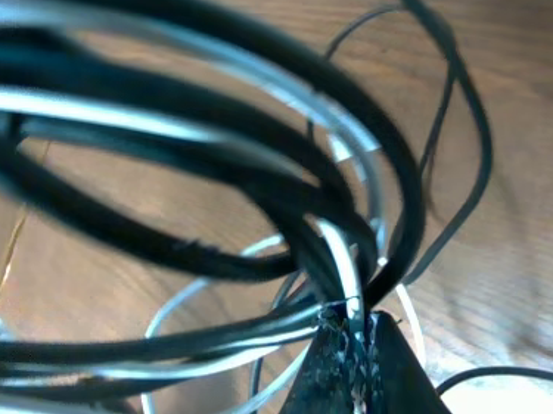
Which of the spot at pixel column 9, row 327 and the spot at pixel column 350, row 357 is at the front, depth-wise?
The spot at pixel column 350, row 357
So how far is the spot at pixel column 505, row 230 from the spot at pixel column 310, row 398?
26.6cm
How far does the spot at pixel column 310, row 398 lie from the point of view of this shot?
6.8cm
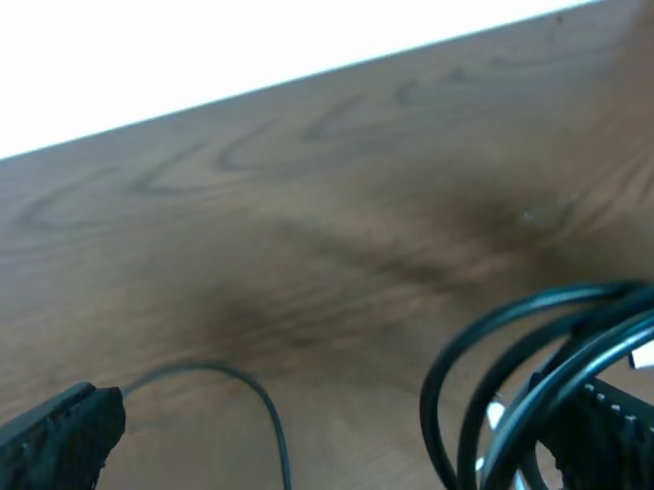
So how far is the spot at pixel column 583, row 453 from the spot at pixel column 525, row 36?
73.1cm
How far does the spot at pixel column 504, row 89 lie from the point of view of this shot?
58.9cm
